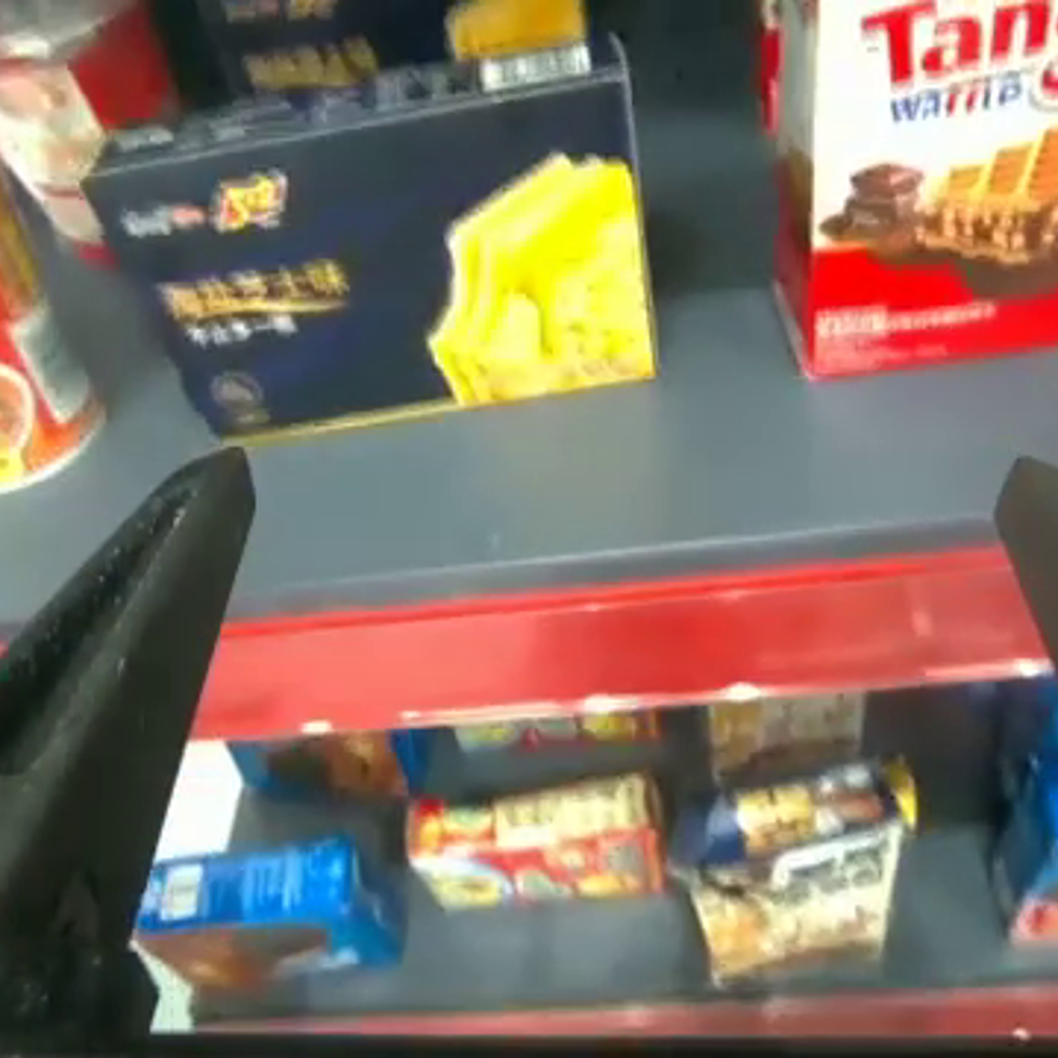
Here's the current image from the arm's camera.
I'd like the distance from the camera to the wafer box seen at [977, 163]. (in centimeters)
Around 26.6 cm.
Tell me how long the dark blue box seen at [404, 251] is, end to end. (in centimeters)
Around 15.6 cm.
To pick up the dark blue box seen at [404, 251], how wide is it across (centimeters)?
Around 10.7 cm.
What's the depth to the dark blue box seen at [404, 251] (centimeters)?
Around 29.4 cm.
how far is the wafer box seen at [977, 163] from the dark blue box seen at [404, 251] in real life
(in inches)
Around 6.6 in.
